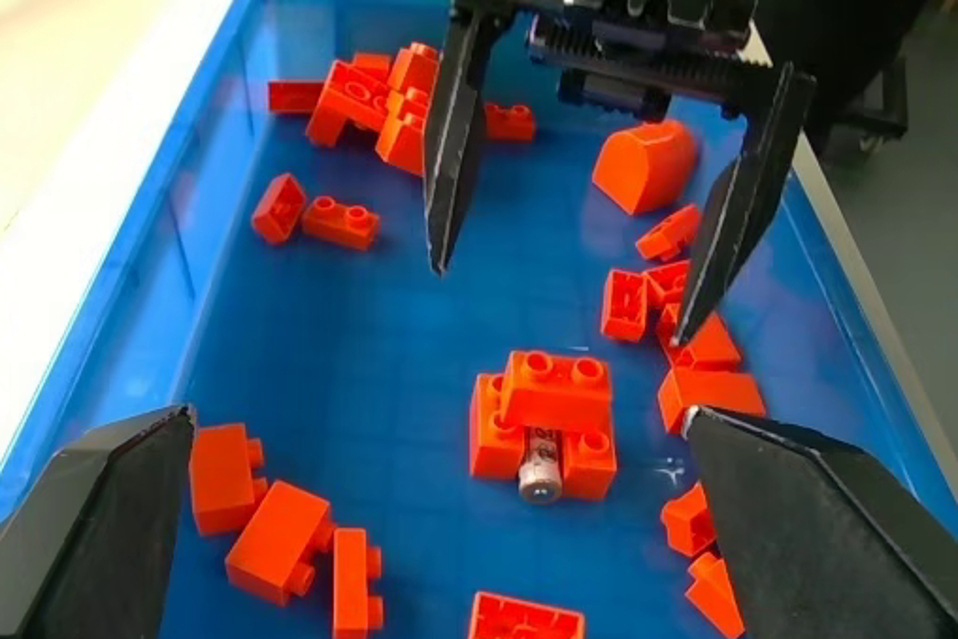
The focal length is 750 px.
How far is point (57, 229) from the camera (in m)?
0.318
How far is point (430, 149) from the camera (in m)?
0.223
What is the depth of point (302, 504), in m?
0.211
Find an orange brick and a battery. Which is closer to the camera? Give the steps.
Orange brick: pixel (291, 524), depth ~ 20.7 cm
Battery: pixel (542, 462), depth ~ 22.9 cm
Comparison: 20.7 < 22.9
Closer: orange brick
